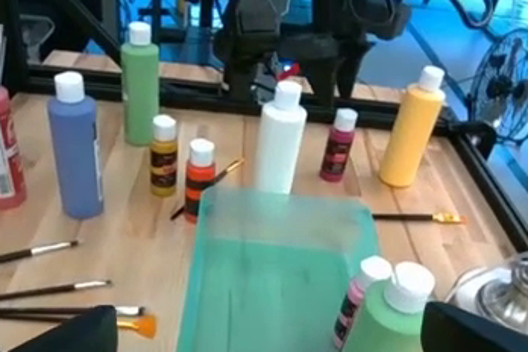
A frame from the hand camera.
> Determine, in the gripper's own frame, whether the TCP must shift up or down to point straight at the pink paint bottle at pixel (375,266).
Down
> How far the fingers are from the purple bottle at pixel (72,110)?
~444 mm
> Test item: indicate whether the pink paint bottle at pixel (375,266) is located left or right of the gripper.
Right
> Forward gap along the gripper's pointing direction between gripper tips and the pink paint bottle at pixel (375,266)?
~288 mm
